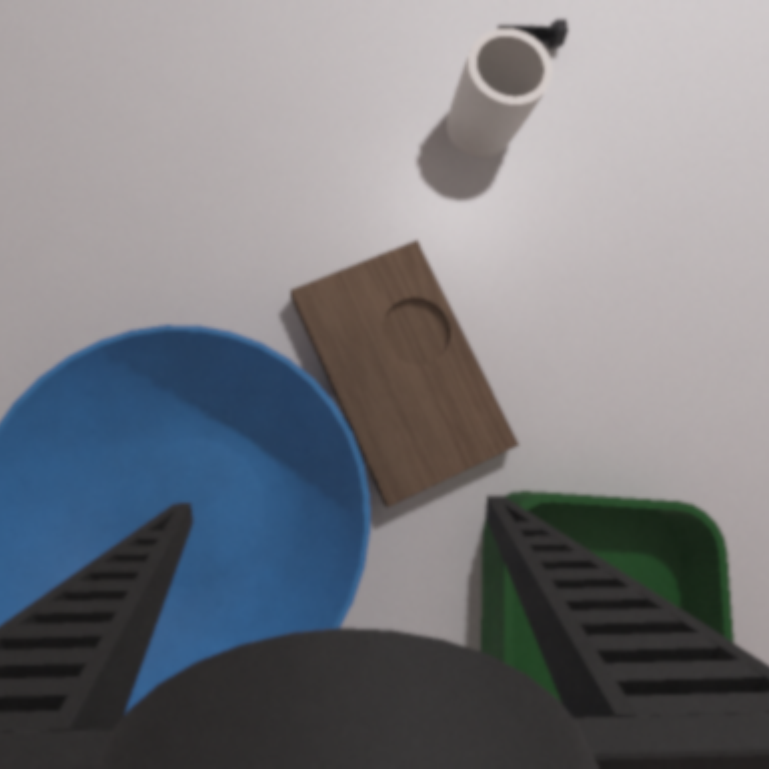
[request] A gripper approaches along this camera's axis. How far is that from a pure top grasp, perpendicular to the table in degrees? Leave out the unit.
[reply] 14
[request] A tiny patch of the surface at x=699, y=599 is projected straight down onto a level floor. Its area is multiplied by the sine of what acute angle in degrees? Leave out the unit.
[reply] 0
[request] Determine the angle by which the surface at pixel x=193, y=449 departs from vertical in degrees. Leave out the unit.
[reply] 90
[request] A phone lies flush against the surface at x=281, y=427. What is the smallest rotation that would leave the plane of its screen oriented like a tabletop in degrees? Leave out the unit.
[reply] 39
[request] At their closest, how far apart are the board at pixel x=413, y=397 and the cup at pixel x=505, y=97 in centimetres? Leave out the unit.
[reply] 7.9
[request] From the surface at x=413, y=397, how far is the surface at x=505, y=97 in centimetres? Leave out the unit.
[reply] 17.8
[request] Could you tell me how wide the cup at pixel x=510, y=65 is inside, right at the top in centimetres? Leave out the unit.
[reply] 4.0
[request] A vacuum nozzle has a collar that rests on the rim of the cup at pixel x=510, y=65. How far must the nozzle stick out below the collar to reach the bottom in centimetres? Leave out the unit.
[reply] 4.9
